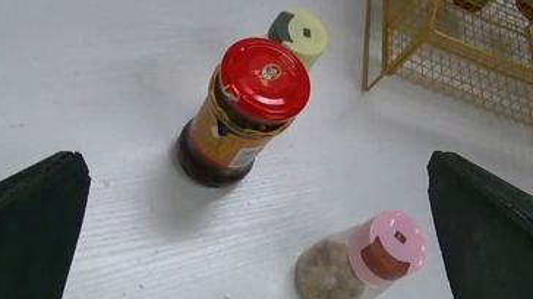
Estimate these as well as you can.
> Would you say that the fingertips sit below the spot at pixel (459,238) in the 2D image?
No.
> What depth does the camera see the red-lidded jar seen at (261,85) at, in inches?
Approximately 15.0 inches.
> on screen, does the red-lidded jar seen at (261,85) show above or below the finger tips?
Above.
